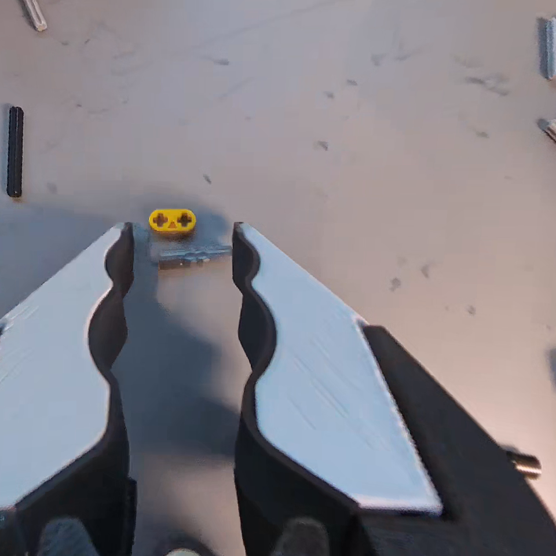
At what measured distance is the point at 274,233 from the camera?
0.536 feet

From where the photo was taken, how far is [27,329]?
0.277 feet

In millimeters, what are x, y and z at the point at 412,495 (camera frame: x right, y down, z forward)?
(17, 30, 69)

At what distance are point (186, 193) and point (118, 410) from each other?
100mm

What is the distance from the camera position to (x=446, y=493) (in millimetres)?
70

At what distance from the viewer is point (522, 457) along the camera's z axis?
16.3cm

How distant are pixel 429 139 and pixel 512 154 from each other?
3.0 centimetres

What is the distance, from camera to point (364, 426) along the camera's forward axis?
0.254 ft

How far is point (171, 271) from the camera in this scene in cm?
15.3

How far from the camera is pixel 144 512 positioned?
5.47 inches

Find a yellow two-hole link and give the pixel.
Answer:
(172, 222)

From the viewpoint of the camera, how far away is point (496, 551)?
6.4 centimetres

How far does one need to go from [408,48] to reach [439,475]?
163 millimetres

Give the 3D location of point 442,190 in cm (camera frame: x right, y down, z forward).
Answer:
(5.6, -3.1, 18.0)
